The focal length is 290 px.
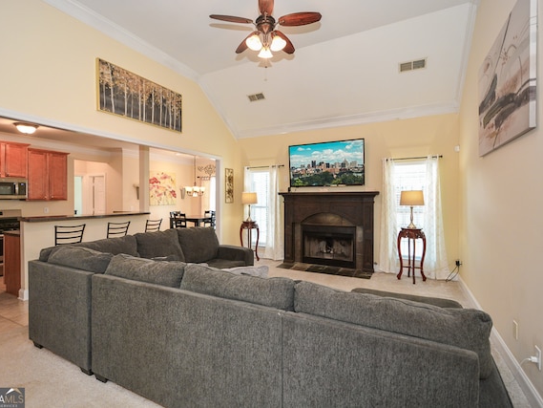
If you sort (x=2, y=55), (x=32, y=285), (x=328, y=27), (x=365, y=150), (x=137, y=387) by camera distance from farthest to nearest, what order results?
1. (x=365, y=150)
2. (x=328, y=27)
3. (x=2, y=55)
4. (x=32, y=285)
5. (x=137, y=387)

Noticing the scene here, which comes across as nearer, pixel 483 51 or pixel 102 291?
pixel 102 291

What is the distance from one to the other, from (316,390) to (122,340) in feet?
4.42

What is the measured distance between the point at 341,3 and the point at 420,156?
9.42 ft

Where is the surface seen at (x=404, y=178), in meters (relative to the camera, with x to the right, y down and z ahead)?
(2.40, -0.47, 5.22)

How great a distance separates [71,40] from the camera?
355 cm

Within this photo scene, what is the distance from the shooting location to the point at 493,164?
278 cm

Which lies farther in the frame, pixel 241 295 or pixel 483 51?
pixel 483 51

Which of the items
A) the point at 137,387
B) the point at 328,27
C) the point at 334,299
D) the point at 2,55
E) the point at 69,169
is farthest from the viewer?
the point at 69,169

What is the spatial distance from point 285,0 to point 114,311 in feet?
12.4

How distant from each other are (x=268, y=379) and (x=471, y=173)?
148 inches

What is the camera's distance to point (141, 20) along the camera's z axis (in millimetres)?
3899

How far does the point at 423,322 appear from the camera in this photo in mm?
1226

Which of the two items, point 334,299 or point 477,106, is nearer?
point 334,299

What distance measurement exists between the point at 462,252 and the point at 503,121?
9.26 ft

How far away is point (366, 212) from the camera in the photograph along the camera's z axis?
5.35m

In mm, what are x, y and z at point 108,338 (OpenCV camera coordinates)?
(-1145, 944, 1998)

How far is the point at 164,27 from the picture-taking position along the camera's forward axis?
4054 millimetres

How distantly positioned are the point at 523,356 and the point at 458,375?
151 centimetres

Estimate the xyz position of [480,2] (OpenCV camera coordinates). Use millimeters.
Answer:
(2481, -2391, 3425)

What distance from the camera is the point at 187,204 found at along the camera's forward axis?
34.1ft

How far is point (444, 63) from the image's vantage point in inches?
170

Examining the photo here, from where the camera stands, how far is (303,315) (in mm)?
1412
